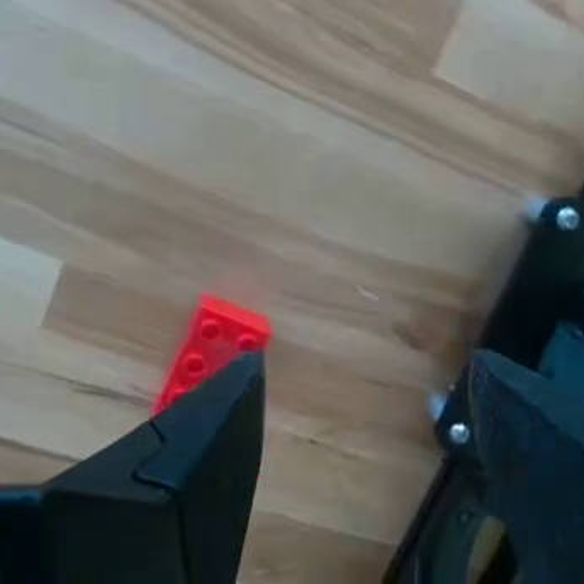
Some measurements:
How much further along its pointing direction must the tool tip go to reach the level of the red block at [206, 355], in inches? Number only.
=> 4.8
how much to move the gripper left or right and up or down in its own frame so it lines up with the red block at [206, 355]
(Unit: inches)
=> left by 2.4, down by 2.4
